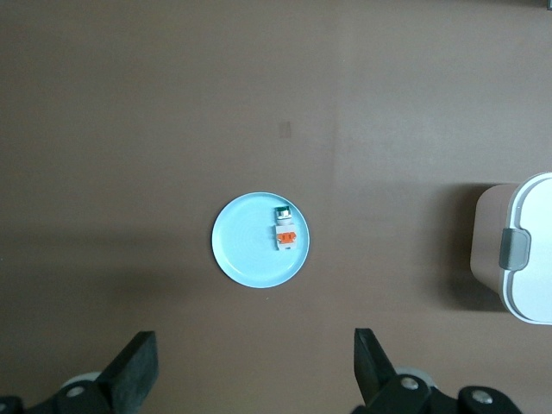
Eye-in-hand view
The photo places point (37,40) at a depth of 0.607 m.
The photo places point (327,143) at a depth of 0.635 m.
The photo places point (49,276) at a depth of 0.649 m.
The photo places point (489,81) at a depth of 0.630 m.
The photo places point (167,252) at a depth of 0.649 m.
The photo places point (470,397) at a depth of 0.096 m.
The distance separating point (489,81) and point (327,143) is roughly 0.331 m.
